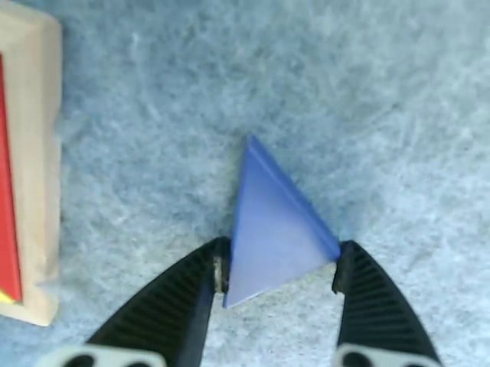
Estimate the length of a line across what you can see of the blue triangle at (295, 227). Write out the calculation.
Physical size ≈ 3.0 cm
Opposite edges: (234, 220), (331, 232)
Size in pixels = √((331 - 234)² + (232 - 220)²) = 98 px
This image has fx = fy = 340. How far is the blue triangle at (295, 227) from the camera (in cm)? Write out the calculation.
Depth = focal length · physical size / size in pixels = 340 · 3.0 / 98 = 10.4 cm
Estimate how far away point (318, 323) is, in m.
0.135
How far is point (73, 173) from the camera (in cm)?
11.0
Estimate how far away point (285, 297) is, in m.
0.130
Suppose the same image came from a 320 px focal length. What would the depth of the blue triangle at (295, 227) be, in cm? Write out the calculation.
Depth = focal length · physical size / size in pixels = 320 · 3.0 / 98 = 9.8 cm
